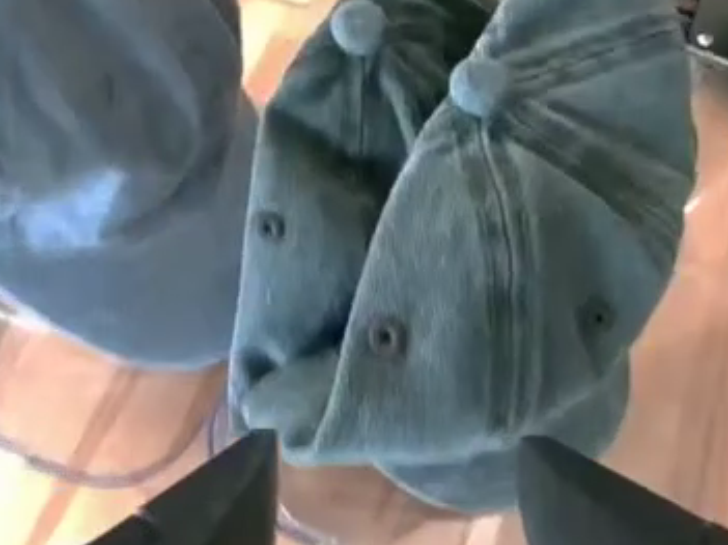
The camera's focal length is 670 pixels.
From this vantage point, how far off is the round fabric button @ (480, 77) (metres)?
0.150 m.
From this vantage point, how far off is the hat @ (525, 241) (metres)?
0.151 m.
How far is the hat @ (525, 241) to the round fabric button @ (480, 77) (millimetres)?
Roughly 38 mm in a straight line.
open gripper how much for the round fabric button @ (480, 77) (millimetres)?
I'd say 13 mm.
